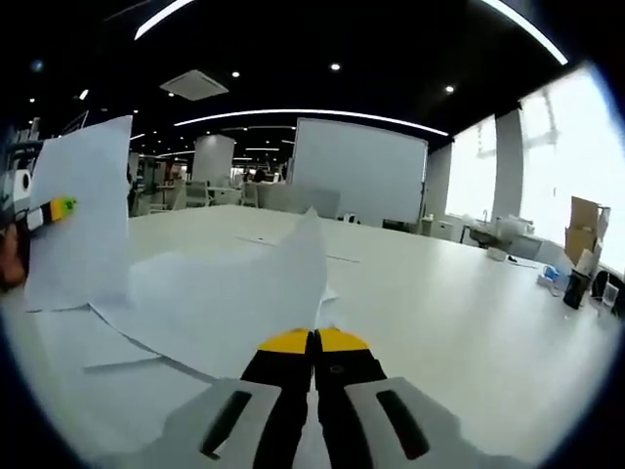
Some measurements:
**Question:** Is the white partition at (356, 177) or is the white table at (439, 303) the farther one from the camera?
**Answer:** the white partition

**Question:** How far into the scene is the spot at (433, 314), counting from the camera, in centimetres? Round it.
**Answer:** 24 centimetres

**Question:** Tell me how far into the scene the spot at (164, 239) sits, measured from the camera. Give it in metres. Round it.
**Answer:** 0.38 metres

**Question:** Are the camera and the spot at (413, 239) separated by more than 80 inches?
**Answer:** no

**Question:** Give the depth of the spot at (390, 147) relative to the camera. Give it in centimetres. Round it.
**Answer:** 121 centimetres

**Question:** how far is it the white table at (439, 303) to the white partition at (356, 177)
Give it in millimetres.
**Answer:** 1119 millimetres

